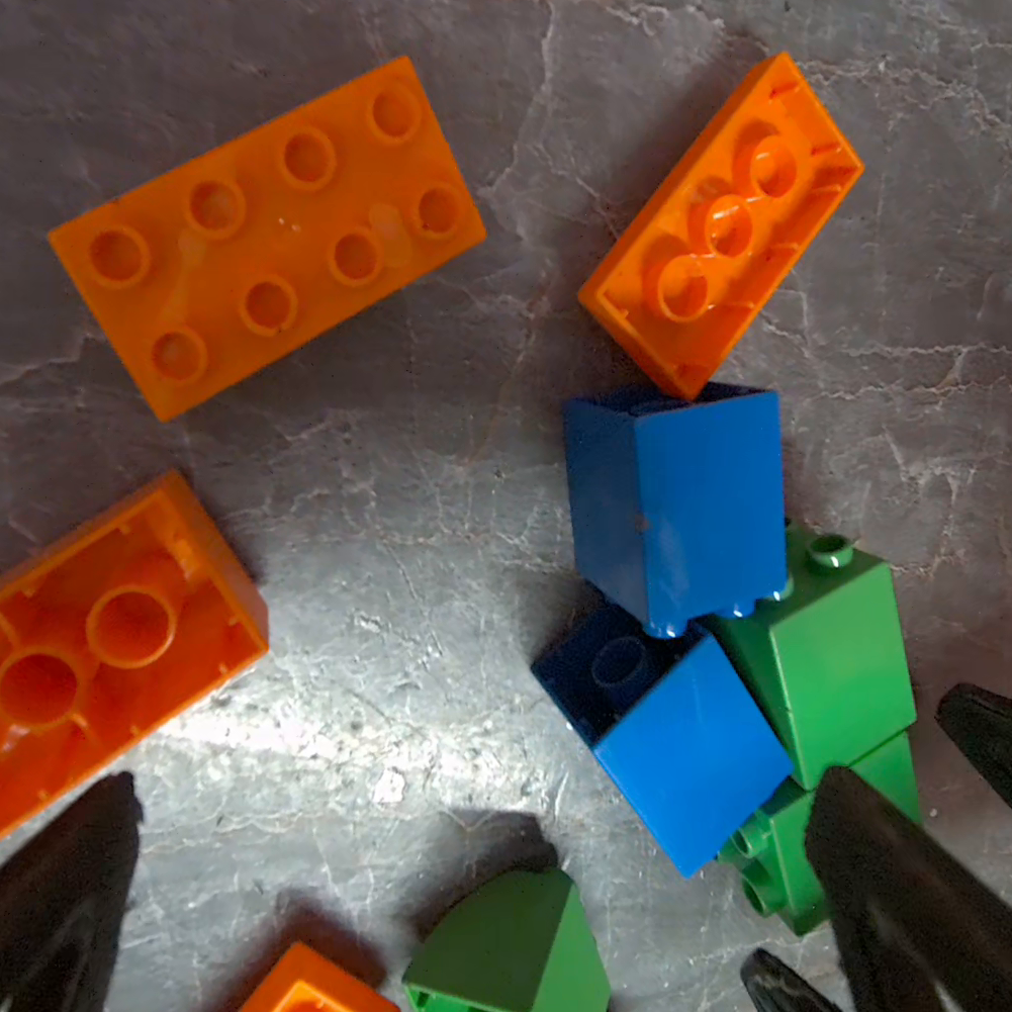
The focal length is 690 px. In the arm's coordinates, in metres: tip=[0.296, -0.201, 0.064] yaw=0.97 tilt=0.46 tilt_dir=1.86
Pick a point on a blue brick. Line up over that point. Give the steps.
Blue brick: at (673, 465)
Going straight down, the gripper lands at: (389, 641)
Gap right in the image ≈ 0.047 m
Gap up in the image ≈ 0.039 m
Image right, in the arm's axes = (cos(yaw), sin(yaw)) = (cos(0.97), sin(0.97)) = (0.565, 0.825)
Image up, in the arm's axes = (-sin(yaw), cos(yaw)) = (-0.825, 0.565)
Move = gap right × image right + gap up × image up = 0.047 × (0.565, 0.825) + 0.039 × (-0.825, 0.565) = (-0.006, 0.061) m
Target = tip + move = (0.296, -0.201) + (-0.006, 0.061) = (0.290, -0.140) m
Distance to move = √((-0.006)² + 0.061²) = 0.061 m
Already lined up (within 0.02 m)? 0.061 ≥ 0.02, so no
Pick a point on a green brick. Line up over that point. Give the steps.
Green brick: at (504, 971)
Going straight down, the gripper lands at: (389, 641)
Gap right in the image ≈ 0.019 m
Gap up in the image ≈ -0.061 m
Image right, in the arm's axes = (cos(yaw), sin(yaw)) = (cos(0.97), sin(0.97)) = (0.565, 0.825)
Image up, in the arm's axes = (-sin(yaw), cos(yaw)) = (-0.825, 0.565)
Move = gap right × image right + gap up × image up = 0.019 × (0.565, 0.825) + (-0.061) × (-0.825, 0.565) = (0.061, -0.019) m
Target = tip + move = (0.296, -0.201) + (0.061, -0.019) = (0.357, -0.220) m
Distance to move = √(0.061² + (-0.019)²) = 0.064 m
Already lined up (within 0.02 m)? 0.064 ≥ 0.02, so no
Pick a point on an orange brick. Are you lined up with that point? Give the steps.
Orange brick: at (694, 271)
Going straight down, the gripper lands at: (389, 641)
Gap right in the image ≈ 0.063 m
Gap up in the image ≈ 0.073 m
Image right, in the arm's axes = (cos(yaw), sin(yaw)) = (cos(0.97), sin(0.97)) = (0.565, 0.825)
Image up, in the arm's axes = (-sin(yaw), cos(yaw)) = (-0.825, 0.565)
Move = gap right × image right + gap up × image up = 0.063 × (0.565, 0.825) + 0.073 × (-0.825, 0.565) = (-0.025, 0.093) m
Target = tip + move = (0.296, -0.201) + (-0.025, 0.093) = (0.271, -0.108) m
Distance to move = √((-0.025)² + 0.093²) = 0.096 m
Lined up (within 0.02 m)? 0.096 ≥ 0.02, so no
